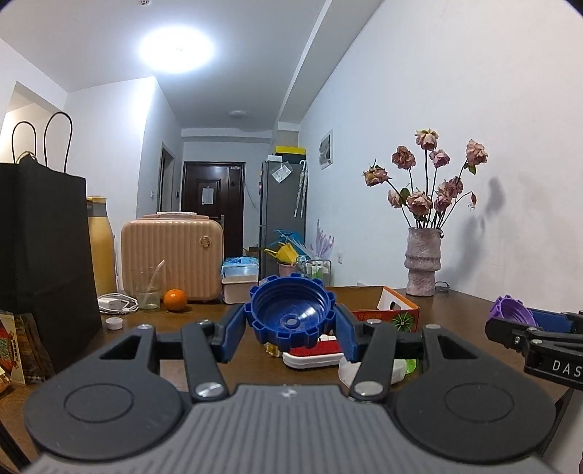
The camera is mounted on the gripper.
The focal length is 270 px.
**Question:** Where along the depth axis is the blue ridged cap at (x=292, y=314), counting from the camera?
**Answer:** About 15.6 centimeters from the camera.

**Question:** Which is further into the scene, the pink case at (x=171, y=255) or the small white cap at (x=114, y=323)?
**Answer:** My answer is the pink case.

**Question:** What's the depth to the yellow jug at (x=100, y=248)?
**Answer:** Depth: 66.5 centimeters.

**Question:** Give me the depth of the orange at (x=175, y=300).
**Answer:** Somewhere near 64.1 centimeters.

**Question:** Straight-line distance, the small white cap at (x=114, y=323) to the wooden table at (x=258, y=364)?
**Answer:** Close to 33.5 centimeters.

